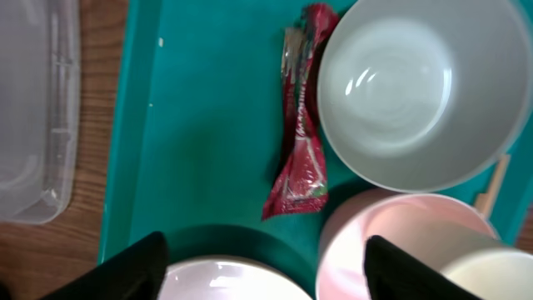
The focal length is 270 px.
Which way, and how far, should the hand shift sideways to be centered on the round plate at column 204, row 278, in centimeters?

4.9cm left

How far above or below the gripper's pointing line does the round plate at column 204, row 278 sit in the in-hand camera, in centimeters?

11.4cm down

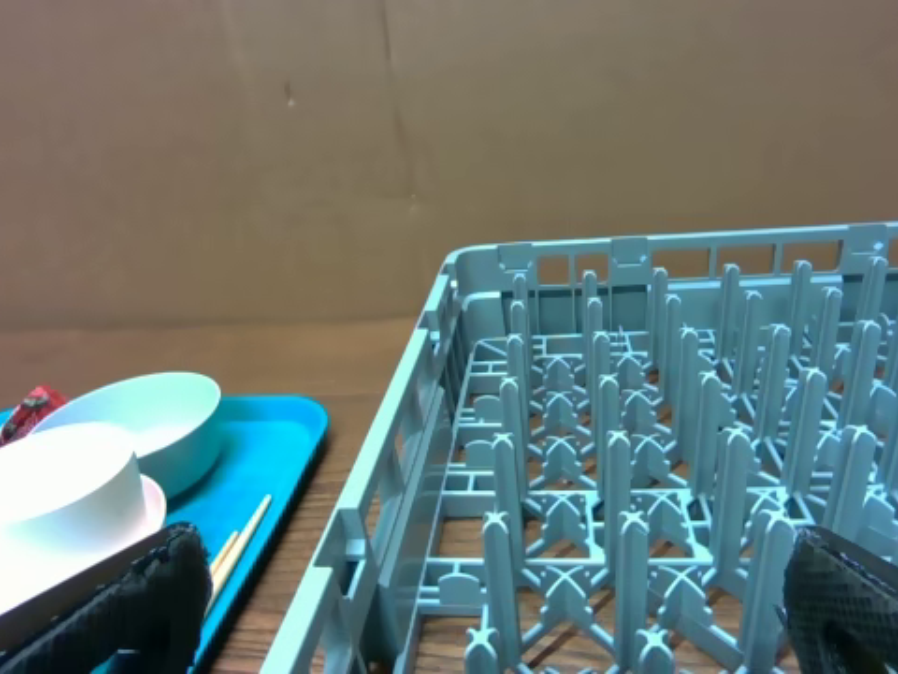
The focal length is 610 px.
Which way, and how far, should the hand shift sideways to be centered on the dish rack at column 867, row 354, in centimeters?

21.6cm right

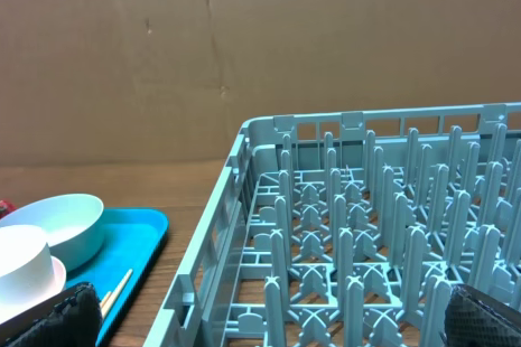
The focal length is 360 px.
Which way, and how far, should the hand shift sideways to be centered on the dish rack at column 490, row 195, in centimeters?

21.6cm right

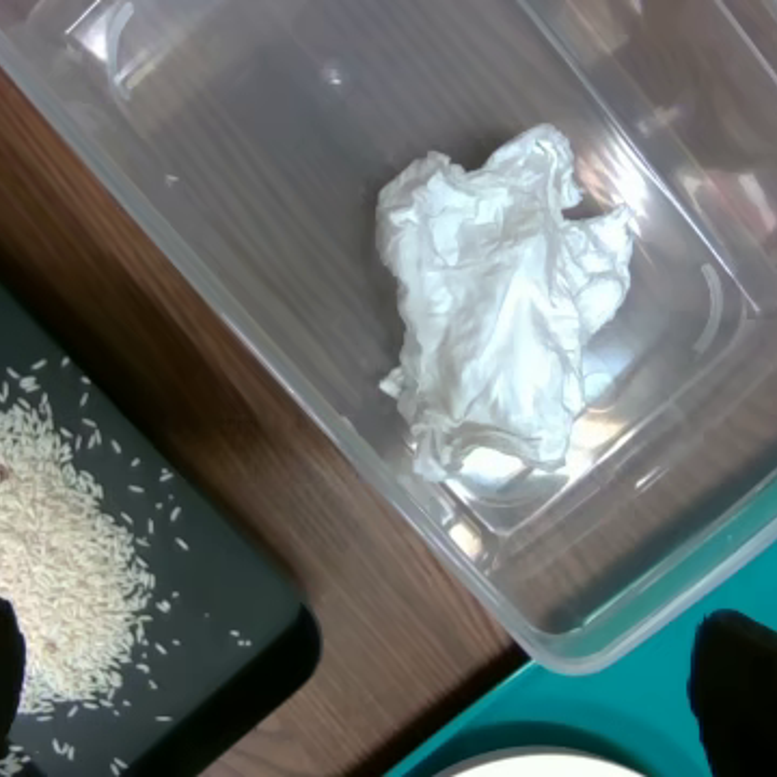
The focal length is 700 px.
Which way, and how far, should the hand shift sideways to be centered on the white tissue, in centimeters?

5.8cm right

